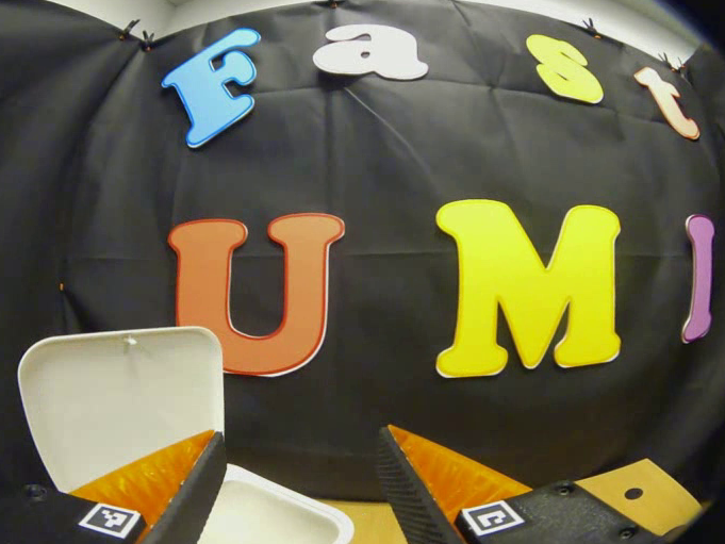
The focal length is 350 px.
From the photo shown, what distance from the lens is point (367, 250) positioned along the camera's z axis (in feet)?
1.654

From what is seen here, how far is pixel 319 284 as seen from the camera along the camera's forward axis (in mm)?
503

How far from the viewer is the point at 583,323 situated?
1.503 feet

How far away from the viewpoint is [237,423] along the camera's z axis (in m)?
0.476

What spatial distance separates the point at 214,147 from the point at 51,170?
367mm

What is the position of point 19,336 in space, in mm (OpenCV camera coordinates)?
(-636, 128, 381)

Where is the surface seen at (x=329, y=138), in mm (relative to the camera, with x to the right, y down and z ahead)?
(-49, -261, 544)

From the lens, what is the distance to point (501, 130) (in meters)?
0.519

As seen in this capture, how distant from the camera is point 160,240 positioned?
0.523 meters

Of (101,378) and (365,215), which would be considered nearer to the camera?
(101,378)

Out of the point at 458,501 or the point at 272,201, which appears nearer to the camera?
the point at 458,501

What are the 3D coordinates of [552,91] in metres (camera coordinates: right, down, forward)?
(0.410, -0.426, 0.531)

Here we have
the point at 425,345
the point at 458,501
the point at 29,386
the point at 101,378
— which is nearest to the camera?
the point at 458,501

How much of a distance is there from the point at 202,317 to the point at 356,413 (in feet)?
0.979

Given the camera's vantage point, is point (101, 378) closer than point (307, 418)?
Yes

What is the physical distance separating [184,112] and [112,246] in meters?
0.343

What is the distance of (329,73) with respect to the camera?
21.98 inches

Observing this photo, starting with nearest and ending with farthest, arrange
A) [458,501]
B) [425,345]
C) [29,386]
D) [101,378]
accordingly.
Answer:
1. [458,501]
2. [29,386]
3. [101,378]
4. [425,345]

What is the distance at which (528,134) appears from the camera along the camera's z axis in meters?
0.520

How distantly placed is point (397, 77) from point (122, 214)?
0.599 metres

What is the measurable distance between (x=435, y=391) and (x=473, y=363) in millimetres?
72

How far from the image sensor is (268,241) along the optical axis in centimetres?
51.7

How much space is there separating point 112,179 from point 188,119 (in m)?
0.208
